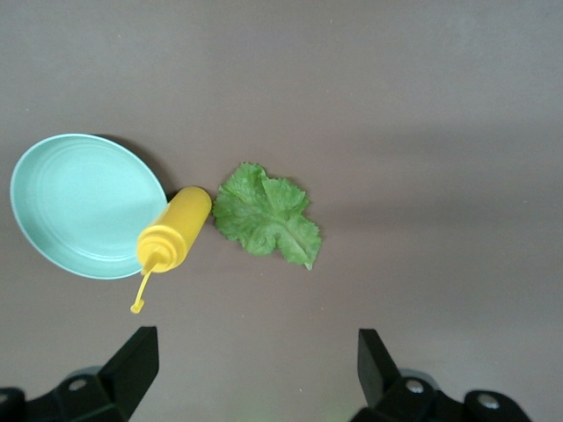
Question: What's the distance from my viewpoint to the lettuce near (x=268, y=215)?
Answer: From the viewpoint of this photo, the lettuce near (x=268, y=215) is 0.452 meters away.

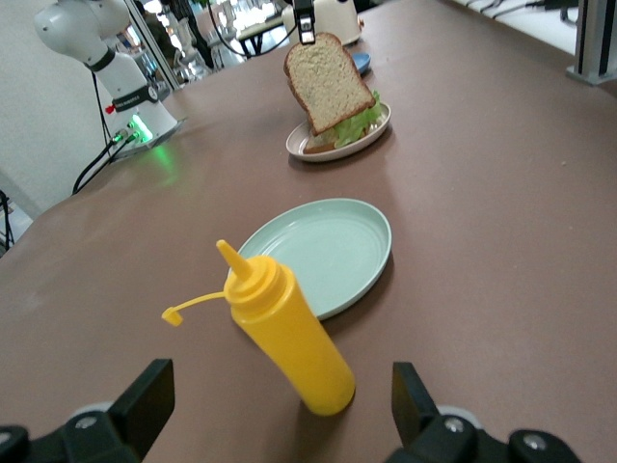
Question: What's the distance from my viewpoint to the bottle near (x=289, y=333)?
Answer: From the viewpoint of this photo, the bottle near (x=289, y=333) is 0.233 meters away.

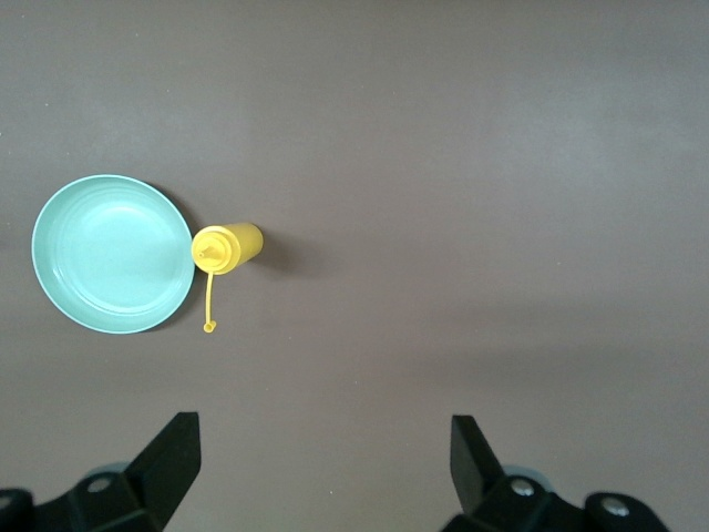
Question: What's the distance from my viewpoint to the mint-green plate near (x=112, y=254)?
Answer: From the viewpoint of this photo, the mint-green plate near (x=112, y=254) is 0.545 meters away.

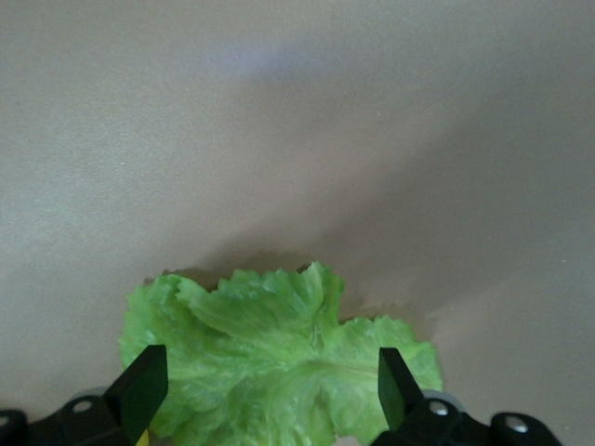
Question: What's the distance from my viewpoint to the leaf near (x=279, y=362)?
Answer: From the viewpoint of this photo, the leaf near (x=279, y=362) is 0.177 meters away.

